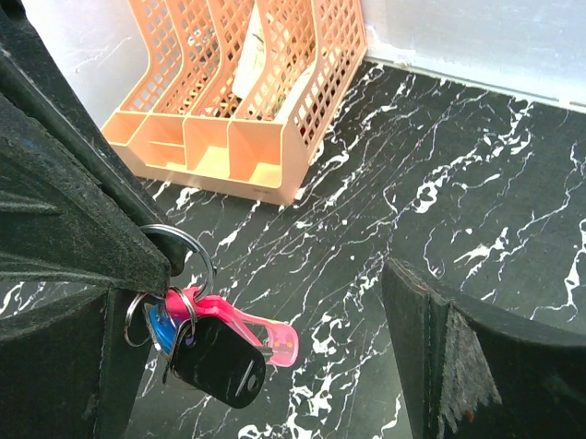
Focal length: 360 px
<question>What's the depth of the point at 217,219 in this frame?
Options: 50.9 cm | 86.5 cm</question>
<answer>50.9 cm</answer>
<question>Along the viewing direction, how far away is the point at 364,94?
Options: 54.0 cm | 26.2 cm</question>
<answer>54.0 cm</answer>
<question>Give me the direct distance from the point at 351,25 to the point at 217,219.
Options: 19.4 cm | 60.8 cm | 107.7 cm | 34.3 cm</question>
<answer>34.3 cm</answer>
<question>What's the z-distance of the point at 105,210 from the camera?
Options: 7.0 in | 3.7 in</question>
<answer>3.7 in</answer>
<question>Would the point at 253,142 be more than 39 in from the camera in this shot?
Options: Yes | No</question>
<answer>No</answer>
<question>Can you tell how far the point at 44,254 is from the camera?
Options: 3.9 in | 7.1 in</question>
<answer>3.9 in</answer>
